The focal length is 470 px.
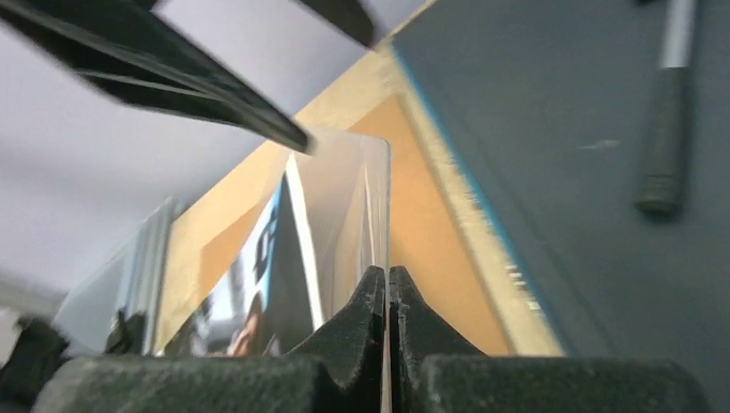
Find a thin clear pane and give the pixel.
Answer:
(350, 209)

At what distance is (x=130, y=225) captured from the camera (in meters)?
0.74

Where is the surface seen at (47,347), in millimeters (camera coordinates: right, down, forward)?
(-309, 137, 461)

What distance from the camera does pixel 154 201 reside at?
721mm

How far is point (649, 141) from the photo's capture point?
8.72 inches

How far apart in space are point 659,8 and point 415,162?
0.20 m

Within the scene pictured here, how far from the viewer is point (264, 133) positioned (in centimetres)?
17.0

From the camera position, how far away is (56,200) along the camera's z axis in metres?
0.69

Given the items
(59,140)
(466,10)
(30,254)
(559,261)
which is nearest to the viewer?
(559,261)

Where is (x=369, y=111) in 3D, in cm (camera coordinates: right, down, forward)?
(0.6, -9.9, 49.3)

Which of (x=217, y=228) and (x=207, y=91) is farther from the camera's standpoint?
(x=217, y=228)

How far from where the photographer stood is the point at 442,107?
0.35 m

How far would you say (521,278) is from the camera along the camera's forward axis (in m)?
0.24

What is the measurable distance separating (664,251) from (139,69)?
8.72 inches

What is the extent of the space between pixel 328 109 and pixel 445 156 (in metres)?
0.21

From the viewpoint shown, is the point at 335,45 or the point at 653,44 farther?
the point at 335,45

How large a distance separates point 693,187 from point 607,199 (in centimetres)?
3.8

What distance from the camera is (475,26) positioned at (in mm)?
374
